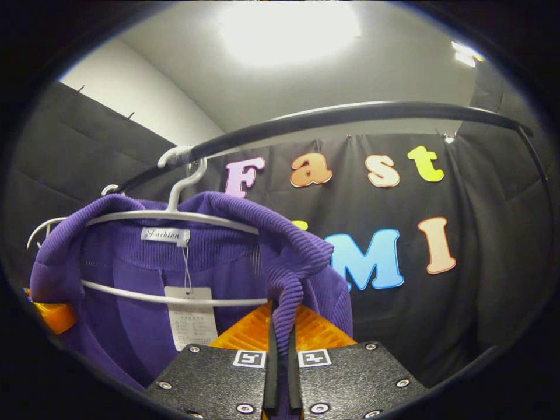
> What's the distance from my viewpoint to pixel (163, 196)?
around 102.3 centimeters
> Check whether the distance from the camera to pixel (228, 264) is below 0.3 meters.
yes
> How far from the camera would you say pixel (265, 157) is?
around 111.7 centimeters
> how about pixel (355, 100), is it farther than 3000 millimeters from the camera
no
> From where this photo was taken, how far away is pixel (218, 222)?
around 16.8 centimeters
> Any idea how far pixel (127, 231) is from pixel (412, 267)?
around 93.9 centimeters
